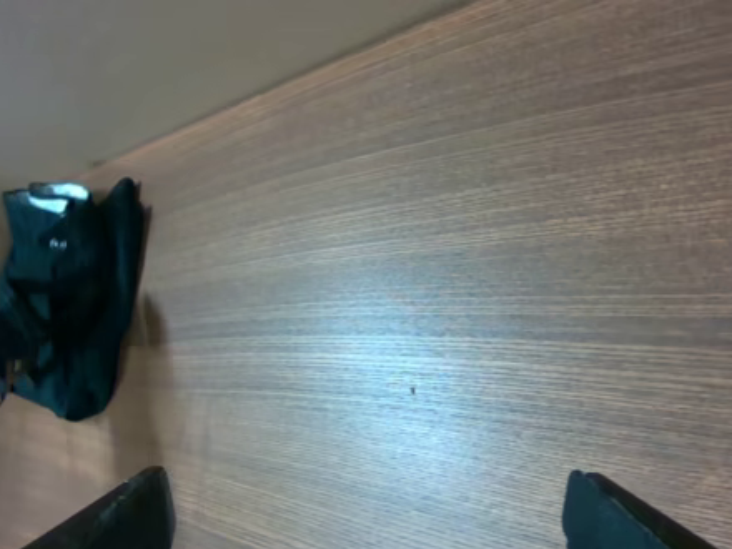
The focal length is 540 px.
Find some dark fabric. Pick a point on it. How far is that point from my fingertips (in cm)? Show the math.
Where the fingertips would meet: pixel (379, 495), depth: about 9.5 cm
Dark fabric: pixel (70, 273), depth: about 55.1 cm
Ahead = object depth - fingertip depth = 55.1 - 9.5 = 45.6 cm
Right of the fingertips: about -31.8 cm
Down from the fingertips: about -5.9 cm
Straight-line distance = sqrt(ahead^2 + right^2 + down^2) = sqrt(45.6^2 + (-31.8)^2 + (-5.9)^2) = 55.9 cm
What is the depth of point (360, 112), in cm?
41.1
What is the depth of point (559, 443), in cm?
26.5
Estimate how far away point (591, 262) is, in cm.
27.5
